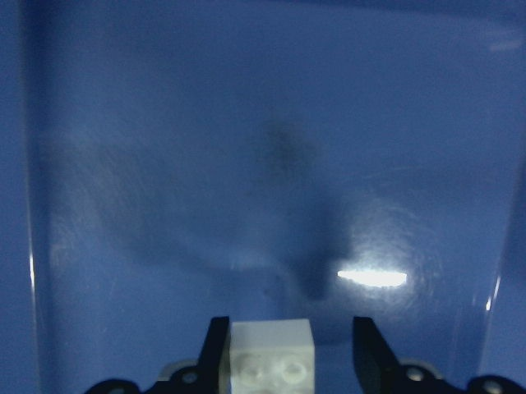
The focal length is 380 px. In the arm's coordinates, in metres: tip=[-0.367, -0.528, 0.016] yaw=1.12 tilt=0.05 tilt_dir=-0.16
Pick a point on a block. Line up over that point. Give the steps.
Block: at (273, 350)
Spot straight below the gripper: (294, 335)
Offset right in the picture ≈ -0.010 m
Offset up in the picture ≈ 0.006 m (measured parallel to the ground, though from here the point appears below the landing spot)
Picture right, in the arm's axes = (cos(yaw), sin(yaw)) = (cos(1.12), sin(1.12)) = (0.436, 0.900)
Picture up, in the arm's axes = (-sin(yaw), cos(yaw)) = (-0.900, 0.436)
Move = offset right × picture right + offset up × picture up = -0.010 × (0.436, 0.900) + 0.006 × (-0.900, 0.436) = (-0.010, -0.006) m
New position = tip + move = (-0.367, -0.528) + (-0.010, -0.006) = (-0.377, -0.534) m
Length of the move = √((-0.010)² + (-0.006)²) = 0.012 m
Lined up before moving (within 0.02 m)? 0.012 < 0.02, so yes
